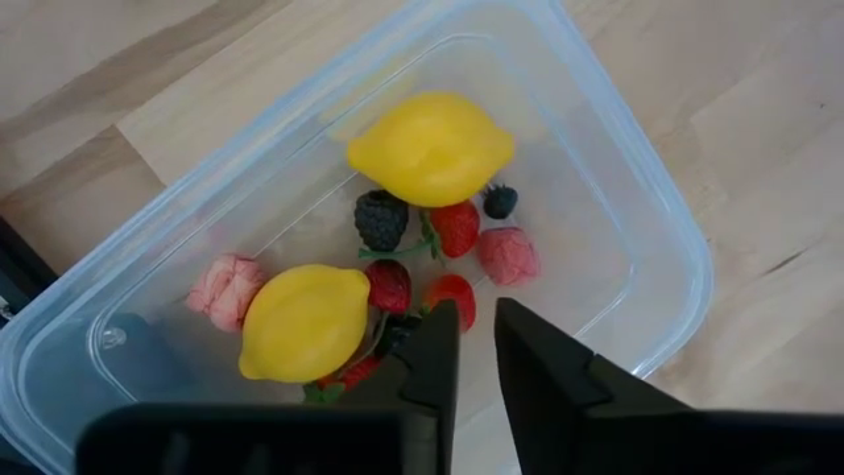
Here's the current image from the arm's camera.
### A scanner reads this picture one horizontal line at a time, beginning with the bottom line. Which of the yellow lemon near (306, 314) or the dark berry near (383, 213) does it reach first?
the yellow lemon

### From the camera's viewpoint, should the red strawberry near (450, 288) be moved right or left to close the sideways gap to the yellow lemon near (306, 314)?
left

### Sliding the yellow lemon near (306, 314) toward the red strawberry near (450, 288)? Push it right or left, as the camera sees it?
right

